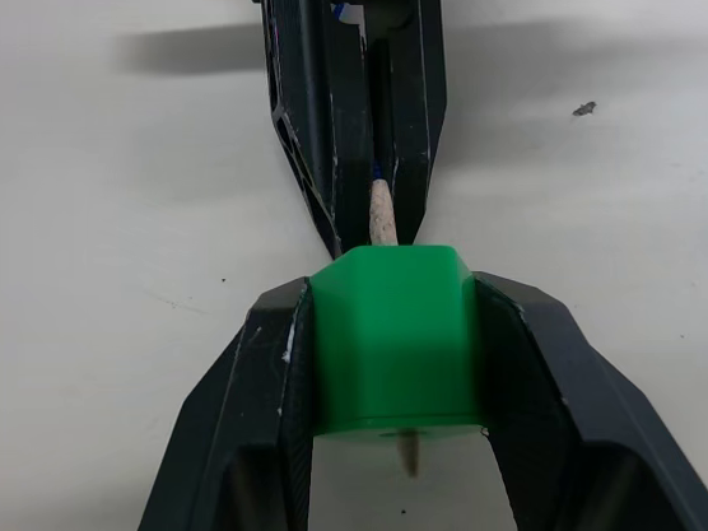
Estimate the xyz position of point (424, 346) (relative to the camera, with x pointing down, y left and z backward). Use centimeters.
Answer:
(1.2, -1.1, -7.6)

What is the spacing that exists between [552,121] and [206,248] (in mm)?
93

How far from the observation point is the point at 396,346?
0.076 metres

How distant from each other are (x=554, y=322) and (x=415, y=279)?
2.2 cm

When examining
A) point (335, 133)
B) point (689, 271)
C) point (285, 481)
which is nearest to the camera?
point (285, 481)

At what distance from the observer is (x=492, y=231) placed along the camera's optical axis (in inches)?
4.58

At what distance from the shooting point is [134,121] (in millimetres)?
126

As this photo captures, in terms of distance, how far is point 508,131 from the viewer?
0.128m

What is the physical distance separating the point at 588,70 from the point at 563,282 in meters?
0.065

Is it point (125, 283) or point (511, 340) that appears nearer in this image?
point (511, 340)

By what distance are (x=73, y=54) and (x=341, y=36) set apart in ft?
0.287

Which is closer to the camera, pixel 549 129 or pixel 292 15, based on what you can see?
pixel 292 15

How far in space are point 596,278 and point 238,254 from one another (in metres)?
0.081

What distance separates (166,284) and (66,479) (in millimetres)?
42

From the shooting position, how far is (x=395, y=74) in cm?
9.6

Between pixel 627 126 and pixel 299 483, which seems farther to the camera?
pixel 627 126

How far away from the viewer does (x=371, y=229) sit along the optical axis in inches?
3.87

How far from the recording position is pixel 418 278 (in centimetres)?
8.1

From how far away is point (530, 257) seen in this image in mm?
114

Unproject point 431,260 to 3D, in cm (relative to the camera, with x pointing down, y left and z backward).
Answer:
(-0.1, -1.3, -8.2)

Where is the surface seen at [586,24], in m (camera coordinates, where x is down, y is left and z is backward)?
(-0.070, -0.068, -0.143)

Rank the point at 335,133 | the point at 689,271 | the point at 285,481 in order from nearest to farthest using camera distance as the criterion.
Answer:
the point at 285,481, the point at 335,133, the point at 689,271

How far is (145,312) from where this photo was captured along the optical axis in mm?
107
